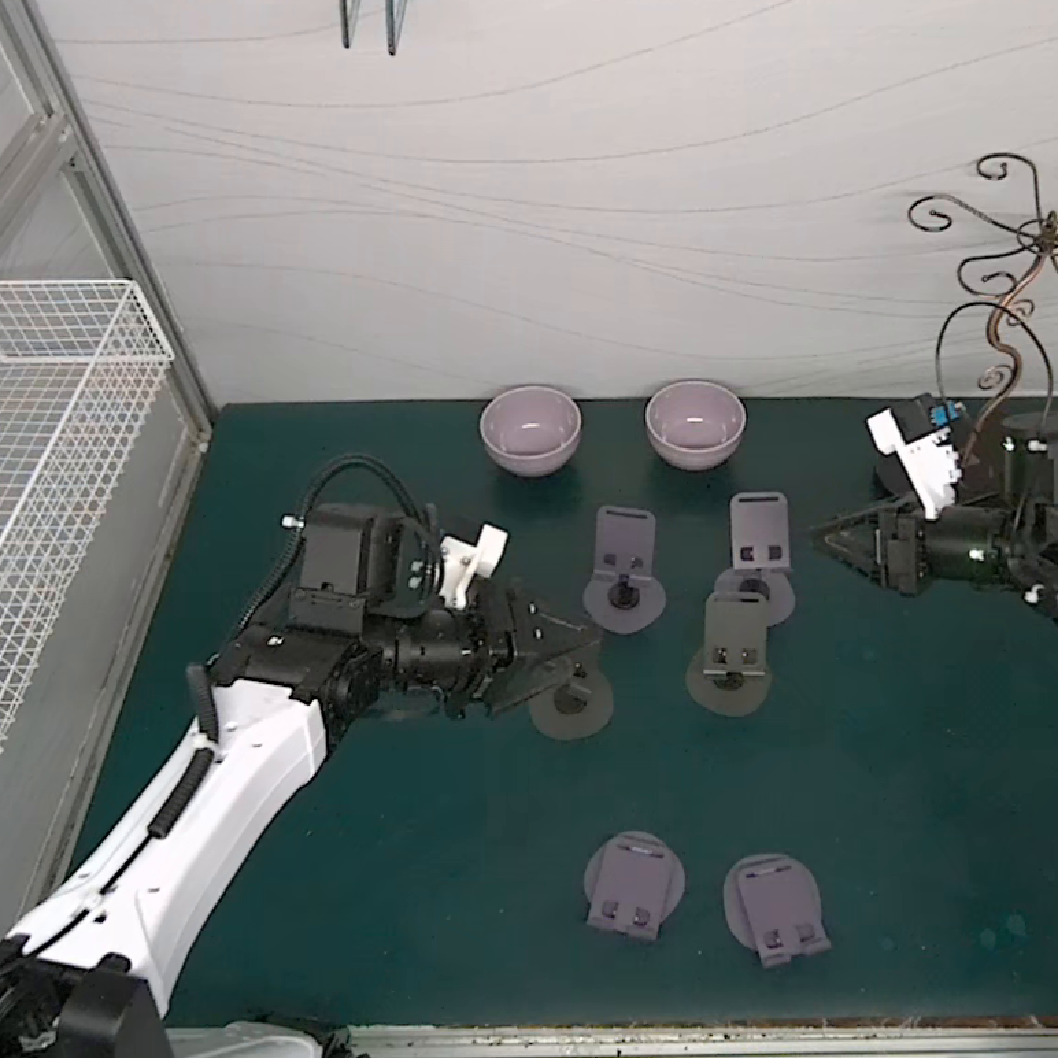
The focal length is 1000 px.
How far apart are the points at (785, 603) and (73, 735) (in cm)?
72.9
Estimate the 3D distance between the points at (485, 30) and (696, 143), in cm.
23.2
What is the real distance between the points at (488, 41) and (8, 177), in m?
0.436
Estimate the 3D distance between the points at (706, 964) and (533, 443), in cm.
59.1
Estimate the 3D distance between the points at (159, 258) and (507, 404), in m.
0.406
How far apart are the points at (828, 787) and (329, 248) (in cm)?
76.3
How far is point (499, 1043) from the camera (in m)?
0.819
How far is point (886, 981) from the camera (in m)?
0.824
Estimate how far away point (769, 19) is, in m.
0.906
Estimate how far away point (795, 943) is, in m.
0.822
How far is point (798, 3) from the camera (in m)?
0.897
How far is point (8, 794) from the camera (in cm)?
88.9
